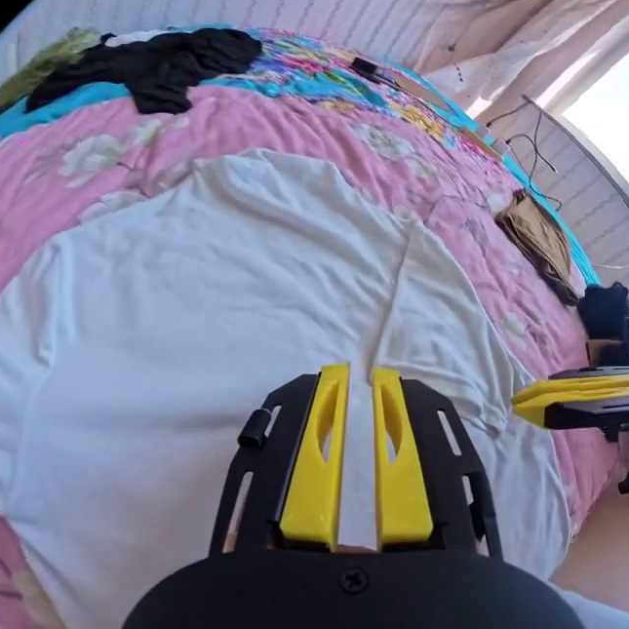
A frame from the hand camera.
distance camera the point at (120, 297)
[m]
0.221 metres, roughly.

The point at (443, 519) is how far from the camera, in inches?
It's 2.0 inches away.

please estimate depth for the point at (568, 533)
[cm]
It's about 19.7 centimetres away.

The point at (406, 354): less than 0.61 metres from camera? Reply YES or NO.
YES

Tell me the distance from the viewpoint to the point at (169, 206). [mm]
It's 285 millimetres away.

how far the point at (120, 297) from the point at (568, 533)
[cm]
It comes to 63.8 centimetres.

